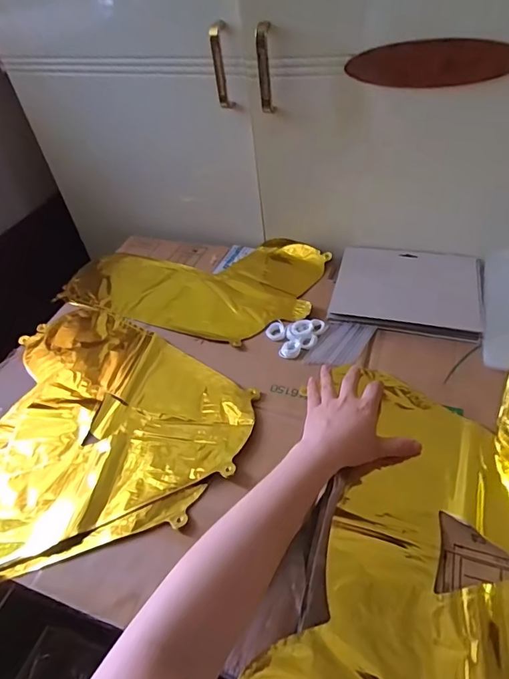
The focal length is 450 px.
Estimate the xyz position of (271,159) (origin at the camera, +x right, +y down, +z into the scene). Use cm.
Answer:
(2.7, -28.1, 69.7)

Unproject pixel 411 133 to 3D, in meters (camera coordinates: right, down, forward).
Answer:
(0.221, -0.290, 0.629)

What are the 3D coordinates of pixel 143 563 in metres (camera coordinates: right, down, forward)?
(-0.105, 0.214, 0.426)

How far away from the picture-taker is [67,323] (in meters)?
0.68

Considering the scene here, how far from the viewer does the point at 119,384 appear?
0.58 meters

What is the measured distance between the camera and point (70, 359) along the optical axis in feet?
2.05

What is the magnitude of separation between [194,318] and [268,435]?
233 mm

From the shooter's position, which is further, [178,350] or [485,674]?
[178,350]

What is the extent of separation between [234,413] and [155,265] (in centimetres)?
36.5

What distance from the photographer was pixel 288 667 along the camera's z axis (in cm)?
35.9

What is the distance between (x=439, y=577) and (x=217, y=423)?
0.880 ft

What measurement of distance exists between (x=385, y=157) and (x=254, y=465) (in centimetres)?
48.0

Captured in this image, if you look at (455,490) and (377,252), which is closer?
(455,490)

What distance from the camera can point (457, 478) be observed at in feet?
1.45

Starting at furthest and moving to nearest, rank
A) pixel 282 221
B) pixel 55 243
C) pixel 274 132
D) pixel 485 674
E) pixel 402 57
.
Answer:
pixel 55 243 > pixel 282 221 > pixel 274 132 > pixel 402 57 > pixel 485 674

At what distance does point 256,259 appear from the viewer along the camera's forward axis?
0.77m

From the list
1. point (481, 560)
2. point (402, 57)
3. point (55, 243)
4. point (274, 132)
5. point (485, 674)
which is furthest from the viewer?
point (55, 243)

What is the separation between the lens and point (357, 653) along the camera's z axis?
1.180 feet

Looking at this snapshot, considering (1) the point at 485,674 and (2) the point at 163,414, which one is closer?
(1) the point at 485,674

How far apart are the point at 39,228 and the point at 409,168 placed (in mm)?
825

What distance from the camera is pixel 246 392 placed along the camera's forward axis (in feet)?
1.78

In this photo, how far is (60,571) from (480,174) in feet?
2.34

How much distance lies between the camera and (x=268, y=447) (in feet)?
1.63
